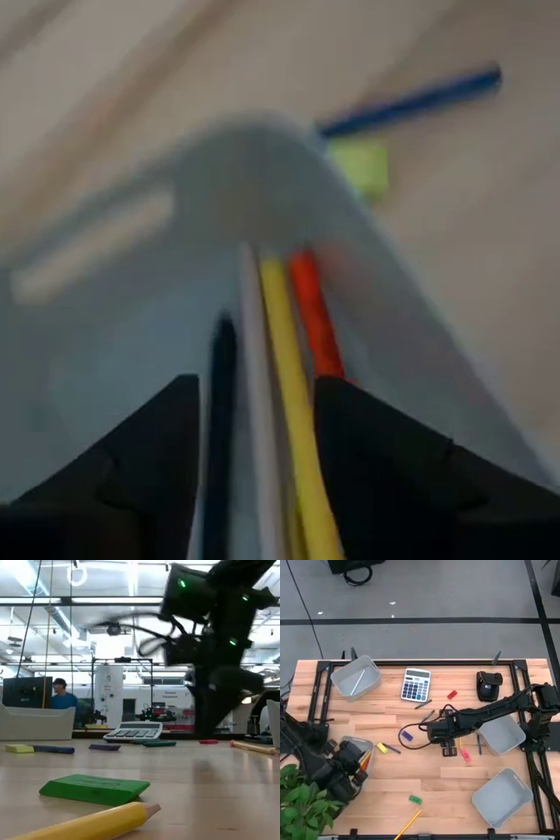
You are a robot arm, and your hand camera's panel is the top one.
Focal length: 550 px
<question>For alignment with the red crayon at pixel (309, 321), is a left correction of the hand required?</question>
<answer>no</answer>
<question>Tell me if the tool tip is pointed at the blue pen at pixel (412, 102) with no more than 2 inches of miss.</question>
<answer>no</answer>
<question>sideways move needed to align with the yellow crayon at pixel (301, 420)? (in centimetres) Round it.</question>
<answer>Roughly 2 centimetres right.</answer>
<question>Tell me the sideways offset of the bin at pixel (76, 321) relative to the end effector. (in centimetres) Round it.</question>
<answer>I'd say 6 centimetres left.</answer>
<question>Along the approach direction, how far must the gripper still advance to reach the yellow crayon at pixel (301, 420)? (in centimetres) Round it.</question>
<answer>6 centimetres ahead.</answer>
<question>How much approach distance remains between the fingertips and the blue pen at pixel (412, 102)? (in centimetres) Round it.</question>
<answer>Roughly 14 centimetres.</answer>
